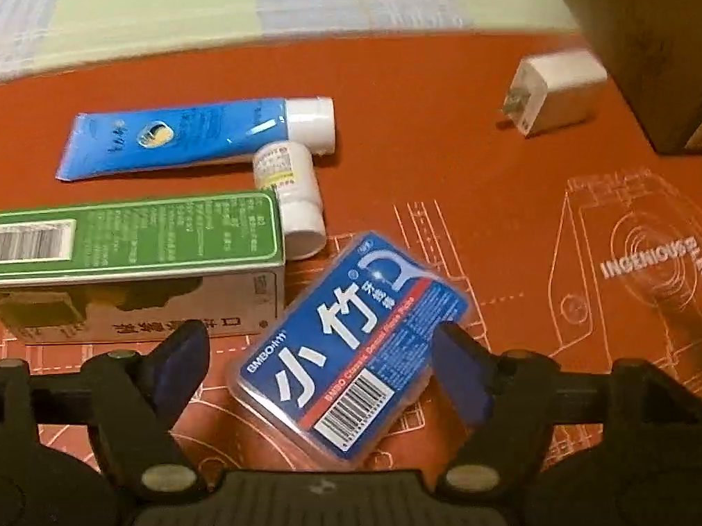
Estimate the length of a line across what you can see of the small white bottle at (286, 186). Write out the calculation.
Real span ≈ 5.2 cm
Edge pixels: (277, 142), (302, 258)
Span in the image = √((302 − 277)² + (258 − 142)²) = 119 px
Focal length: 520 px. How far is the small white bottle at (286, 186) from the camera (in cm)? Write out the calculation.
Distance from the camera = focal length × real span / span in the image = 520 × 5.2 / 119 = 22.7 cm
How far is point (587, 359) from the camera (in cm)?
20.5
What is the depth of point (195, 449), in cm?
17.5
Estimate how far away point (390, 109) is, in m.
0.281
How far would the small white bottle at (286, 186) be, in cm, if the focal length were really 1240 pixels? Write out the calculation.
Distance from the camera = focal length × real span / span in the image = 1240 × 5.2 / 119 = 54.2 cm
